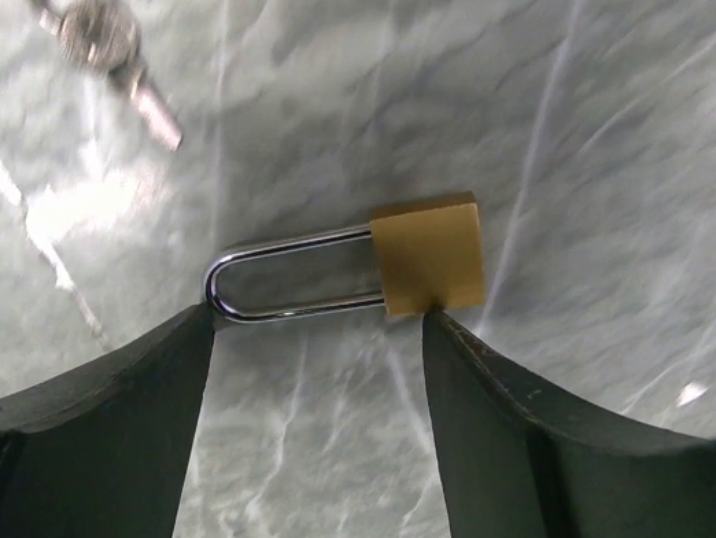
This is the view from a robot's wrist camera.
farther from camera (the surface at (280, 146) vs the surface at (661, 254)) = surface at (661, 254)
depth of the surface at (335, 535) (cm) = 20.9
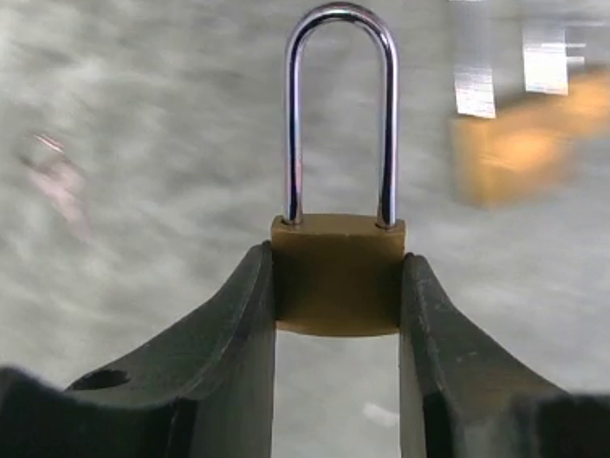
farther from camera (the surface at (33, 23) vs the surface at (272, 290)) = surface at (33, 23)
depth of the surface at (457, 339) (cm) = 9.2
